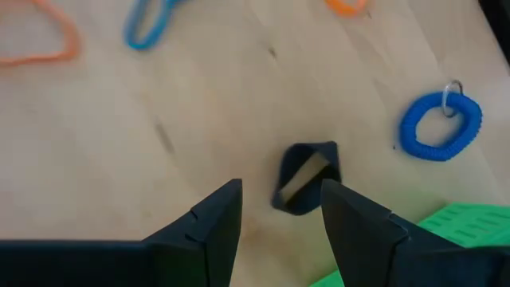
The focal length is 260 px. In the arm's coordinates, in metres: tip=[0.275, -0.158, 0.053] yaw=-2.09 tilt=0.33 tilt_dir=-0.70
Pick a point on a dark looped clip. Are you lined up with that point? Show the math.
Dark looped clip: at (304, 202)
Spot straight below the gripper: (267, 172)
Offset right in the image ≈ 0.022 m
Offset up in the image ≈ -0.017 m
Image right, in the arm's axes = (cos(yaw), sin(yaw)) = (cos(-2.09), sin(-2.09)) = (-0.496, -0.868)
Image up, in the arm's axes = (-sin(yaw), cos(yaw)) = (0.868, -0.496)
Move = offset right * image right + offset up * image up = 0.022 * (-0.496, -0.868) + (-0.017) * (0.868, -0.496) = (-0.026, -0.011) m
New position = tip + move = (0.275, -0.158) + (-0.026, -0.011) = (0.249, -0.169) m
Length of the move = sqrt((-0.026)^2 + (-0.011)^2) = 0.028 m
Lined up (within 0.02 m)? 0.028 >= 0.02, so no
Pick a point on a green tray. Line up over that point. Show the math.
Green tray: at (472, 224)
Spot straight below the gripper: (267, 172)
Offset right in the image ≈ 0.115 m
Offset up in the image ≈ -0.028 m
Image right, in the arm's axes = (cos(yaw), sin(yaw)) = (cos(-2.09), sin(-2.09)) = (-0.496, -0.868)
Image up, in the arm's axes = (-sin(yaw), cos(yaw)) = (0.868, -0.496)
Move = offset right * image right + offset up * image up = 0.115 * (-0.496, -0.868) + (-0.028) * (0.868, -0.496) = (-0.081, -0.086) m
New position = tip + move = (0.275, -0.158) + (-0.081, -0.086) = (0.194, -0.244) m
Length of the move = sqrt((-0.081)^2 + (-0.086)^2) = 0.118 m
Lined up already (within 0.02 m)? 0.118 >= 0.02, so no
